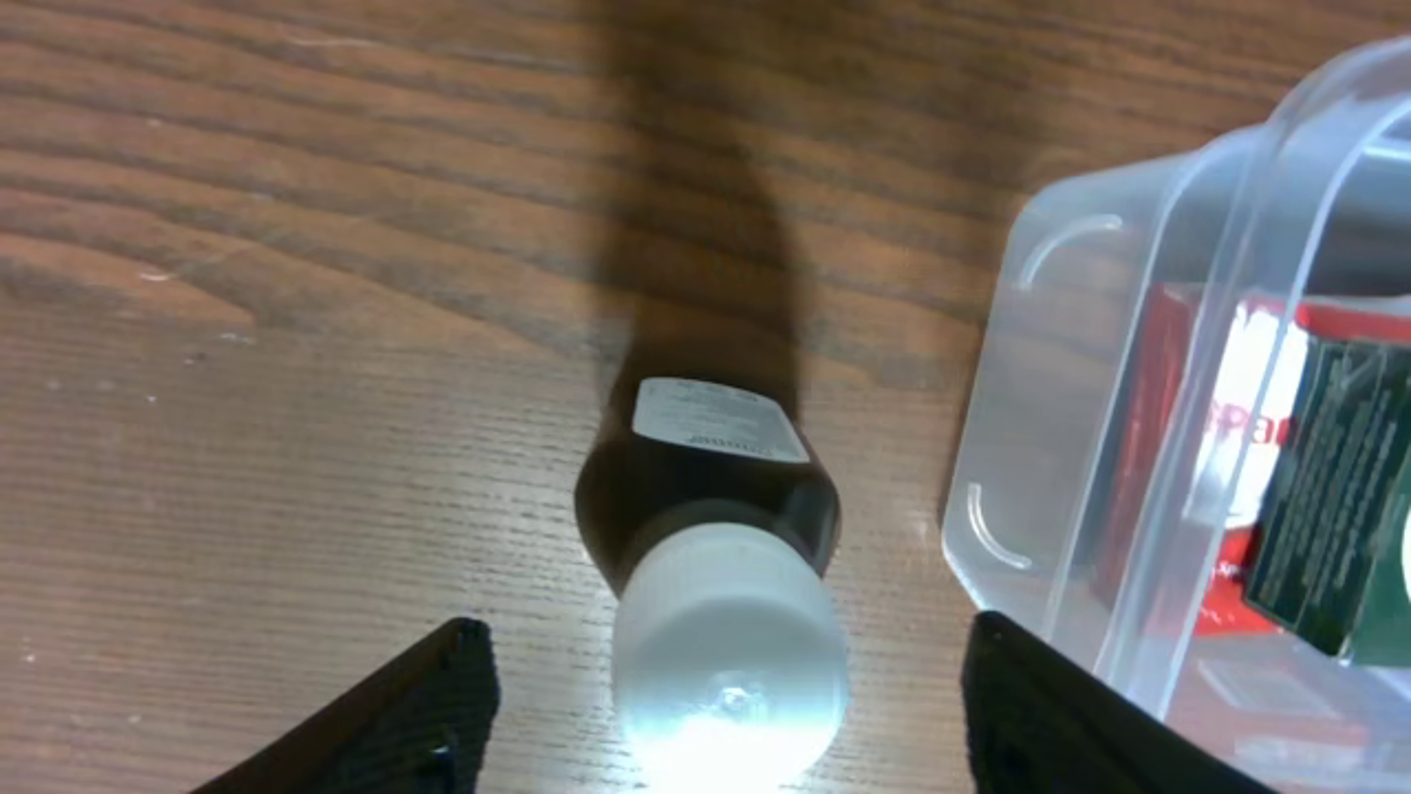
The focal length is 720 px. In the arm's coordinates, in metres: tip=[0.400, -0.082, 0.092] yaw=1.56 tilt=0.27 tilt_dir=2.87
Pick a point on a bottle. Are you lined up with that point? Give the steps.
Bottle: at (702, 495)
Spot straight below the gripper: (704, 651)
Gap right in the image ≈ 0.001 m
Gap up in the image ≈ 0.012 m
Image right, in the arm's axes = (cos(yaw), sin(yaw)) = (cos(1.56), sin(1.56)) = (0.011, 1.000)
Image up, in the arm's axes = (-sin(yaw), cos(yaw)) = (-1.000, 0.011)
Move = gap right * image right + gap up * image up = 0.001 * (0.011, 1.000) + 0.012 * (-1.000, 0.011) = (-0.012, 0.001) m
Target = tip + move = (0.400, -0.082) + (-0.012, 0.001) = (0.388, -0.081) m
Distance to move = sqrt((-0.012)^2 + 0.001^2) = 0.012 m
Lined up (within 0.02 m)? 0.012 < 0.02, so yes
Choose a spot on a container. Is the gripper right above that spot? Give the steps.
Container: at (1266, 217)
Spot straight below the gripper: (704, 651)
Gap right in the image ≈ 0.075 m
Gap up in the image ≈ 0.058 m
Image right, in the arm's axes = (cos(yaw), sin(yaw)) = (cos(1.56), sin(1.56)) = (0.011, 1.000)
Image up, in the arm's axes = (-sin(yaw), cos(yaw)) = (-1.000, 0.011)
Move = gap right * image right + gap up * image up = 0.075 * (0.011, 1.000) + 0.058 * (-1.000, 0.011) = (-0.057, 0.076) m
Target = tip + move = (0.400, -0.082) + (-0.057, 0.076) = (0.343, -0.006) m
Distance to move = sqrt((-0.057)^2 + 0.076^2) = 0.095 m
Lined up (within 0.02 m)? 0.095 >= 0.02, so no
